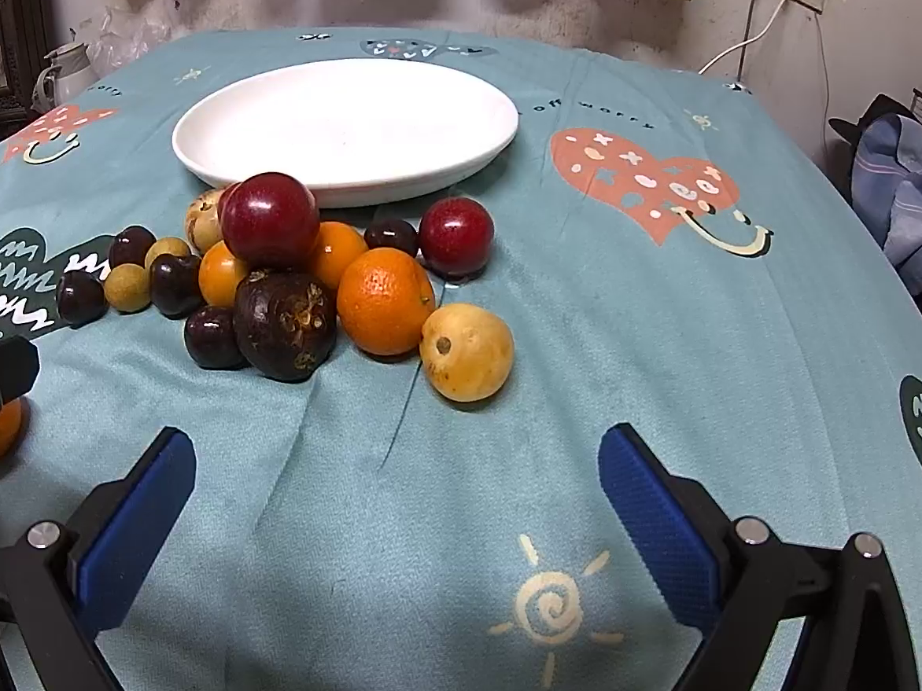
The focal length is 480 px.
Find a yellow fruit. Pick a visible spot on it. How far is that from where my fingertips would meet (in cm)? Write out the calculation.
Where the fingertips would meet: at (405, 426), depth ~ 12.9 cm
Yellow fruit: at (466, 351), depth ~ 17.5 cm
Ahead = object depth - fingertip depth = 17.5 - 12.9 = 4.6 cm
Right of the fingertips ~ 2.3 cm
Down from the fingertips ~ -1.5 cm
Straight-line distance = sqrt(ahead**2 + right**2 + down**2) = sqrt(4.6**2 + 2.3**2 + (-1.5)**2) = 5.4 cm
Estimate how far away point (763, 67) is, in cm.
82.0
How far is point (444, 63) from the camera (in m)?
0.480
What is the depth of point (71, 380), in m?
0.189
